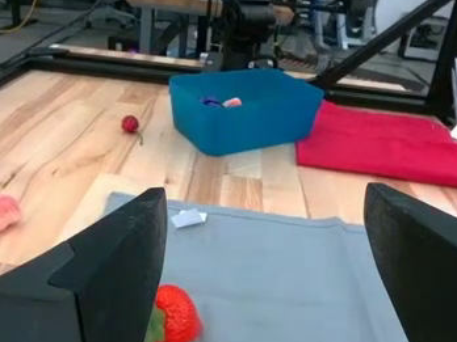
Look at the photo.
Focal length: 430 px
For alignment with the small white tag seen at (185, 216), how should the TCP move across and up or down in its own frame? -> left by 1.9 inches / down by 6.1 inches
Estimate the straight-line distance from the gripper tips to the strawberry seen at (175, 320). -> 7.1 inches
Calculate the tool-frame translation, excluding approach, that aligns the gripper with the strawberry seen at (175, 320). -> left by 1.6 inches / down by 5.5 inches
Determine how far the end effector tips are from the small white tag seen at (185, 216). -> 11.6 inches
